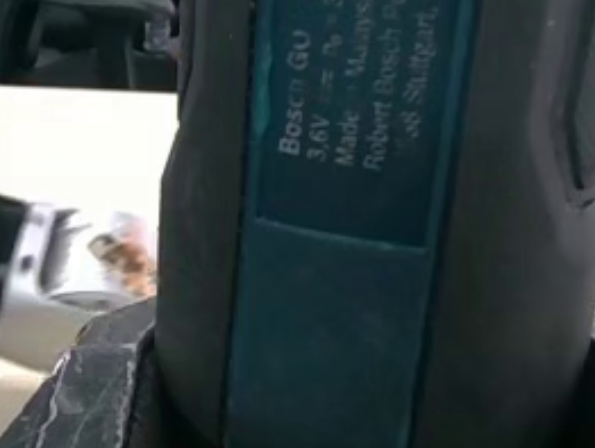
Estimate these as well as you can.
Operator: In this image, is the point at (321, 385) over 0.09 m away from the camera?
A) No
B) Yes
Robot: A) No
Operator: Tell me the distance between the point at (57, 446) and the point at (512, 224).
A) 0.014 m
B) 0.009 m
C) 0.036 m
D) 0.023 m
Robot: C) 0.036 m
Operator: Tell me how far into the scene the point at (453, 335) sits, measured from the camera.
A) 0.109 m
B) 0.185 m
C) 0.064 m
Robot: C) 0.064 m
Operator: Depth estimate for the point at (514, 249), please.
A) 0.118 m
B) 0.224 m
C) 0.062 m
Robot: C) 0.062 m
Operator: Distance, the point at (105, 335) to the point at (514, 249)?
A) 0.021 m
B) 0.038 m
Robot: B) 0.038 m
